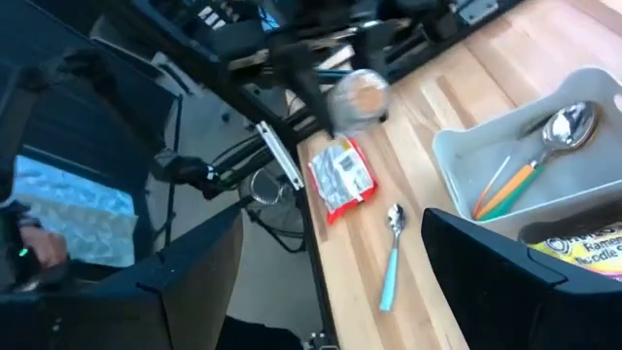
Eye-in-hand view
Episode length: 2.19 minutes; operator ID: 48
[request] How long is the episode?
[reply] 2.19 minutes
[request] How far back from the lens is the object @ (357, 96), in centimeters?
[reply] 21.9
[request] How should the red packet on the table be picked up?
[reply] Gently, without crushing or tearing it.
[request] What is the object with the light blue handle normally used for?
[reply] It is used for scooping, stirring or eating food.
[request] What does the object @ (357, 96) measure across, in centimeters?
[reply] 4.8
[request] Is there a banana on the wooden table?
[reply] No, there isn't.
